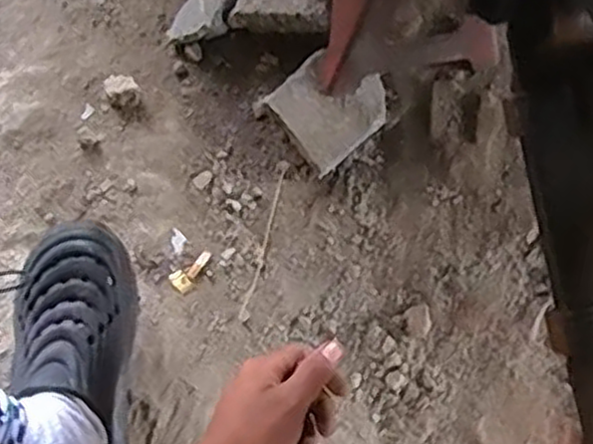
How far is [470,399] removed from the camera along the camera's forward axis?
0.693m

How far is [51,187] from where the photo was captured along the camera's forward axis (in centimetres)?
77.6

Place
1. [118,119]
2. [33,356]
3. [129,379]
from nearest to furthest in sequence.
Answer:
[33,356] < [129,379] < [118,119]

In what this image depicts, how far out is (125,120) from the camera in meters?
0.799

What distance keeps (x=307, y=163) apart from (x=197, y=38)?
7.14 inches

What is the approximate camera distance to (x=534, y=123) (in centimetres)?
44.8

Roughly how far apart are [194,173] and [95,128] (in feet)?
0.390

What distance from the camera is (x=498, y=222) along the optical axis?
71.9cm

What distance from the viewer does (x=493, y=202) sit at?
2.377 ft

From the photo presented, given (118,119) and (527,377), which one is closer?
(527,377)

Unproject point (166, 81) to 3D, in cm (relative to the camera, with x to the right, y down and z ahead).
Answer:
(-13.9, -15.1, 81.5)

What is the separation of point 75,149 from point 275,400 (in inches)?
15.65

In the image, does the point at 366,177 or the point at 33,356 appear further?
the point at 366,177

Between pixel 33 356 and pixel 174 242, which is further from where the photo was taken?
pixel 174 242

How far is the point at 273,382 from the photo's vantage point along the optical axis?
53.3 centimetres

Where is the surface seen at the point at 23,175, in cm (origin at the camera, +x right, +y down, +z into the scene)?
(-28.0, -4.7, 77.7)

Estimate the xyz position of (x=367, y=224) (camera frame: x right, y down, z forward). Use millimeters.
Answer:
(69, 2, 747)

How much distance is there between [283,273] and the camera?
0.744m

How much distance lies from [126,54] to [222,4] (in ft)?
0.401

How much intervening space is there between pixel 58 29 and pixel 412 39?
0.385 m

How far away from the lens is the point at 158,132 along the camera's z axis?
0.794m

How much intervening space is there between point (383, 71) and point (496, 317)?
0.873ft

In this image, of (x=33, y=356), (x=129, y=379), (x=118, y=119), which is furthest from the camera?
(x=118, y=119)
